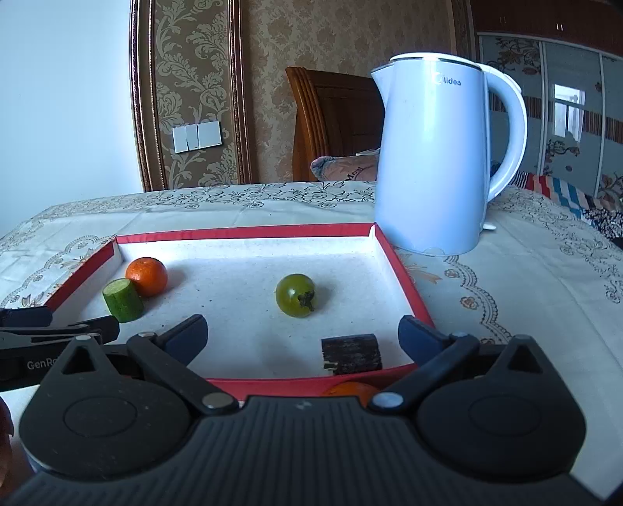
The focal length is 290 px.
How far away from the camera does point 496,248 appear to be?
12.61 inches

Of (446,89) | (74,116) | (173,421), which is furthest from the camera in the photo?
(74,116)

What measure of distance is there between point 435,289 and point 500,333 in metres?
0.080

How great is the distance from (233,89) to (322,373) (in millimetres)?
1041

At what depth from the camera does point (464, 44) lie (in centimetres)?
199.6

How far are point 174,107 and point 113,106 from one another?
0.712ft

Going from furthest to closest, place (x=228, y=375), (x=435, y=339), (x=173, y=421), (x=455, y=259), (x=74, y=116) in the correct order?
(x=74, y=116)
(x=455, y=259)
(x=228, y=375)
(x=435, y=339)
(x=173, y=421)

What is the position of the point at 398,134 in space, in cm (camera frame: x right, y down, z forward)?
(11.1, -12.9, 30.6)

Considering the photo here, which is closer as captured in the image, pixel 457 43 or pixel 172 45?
pixel 172 45

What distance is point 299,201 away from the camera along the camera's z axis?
0.499 metres

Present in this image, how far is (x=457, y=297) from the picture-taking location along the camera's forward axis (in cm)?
24.1

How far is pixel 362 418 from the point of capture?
50mm

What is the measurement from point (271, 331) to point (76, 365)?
0.165m

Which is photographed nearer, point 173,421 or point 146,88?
point 173,421

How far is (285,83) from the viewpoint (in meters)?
1.116

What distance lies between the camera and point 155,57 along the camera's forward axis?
0.711 meters

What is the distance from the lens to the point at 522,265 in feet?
0.910

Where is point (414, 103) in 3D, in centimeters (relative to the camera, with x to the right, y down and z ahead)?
(12.4, -15.7, 27.7)

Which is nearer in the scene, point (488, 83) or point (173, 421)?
point (173, 421)

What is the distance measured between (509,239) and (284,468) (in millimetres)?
428

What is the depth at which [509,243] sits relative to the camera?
0.330 meters

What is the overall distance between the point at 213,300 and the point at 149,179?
31.00 inches

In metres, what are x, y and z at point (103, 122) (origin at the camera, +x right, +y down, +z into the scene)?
(-0.654, -0.408, 0.724)
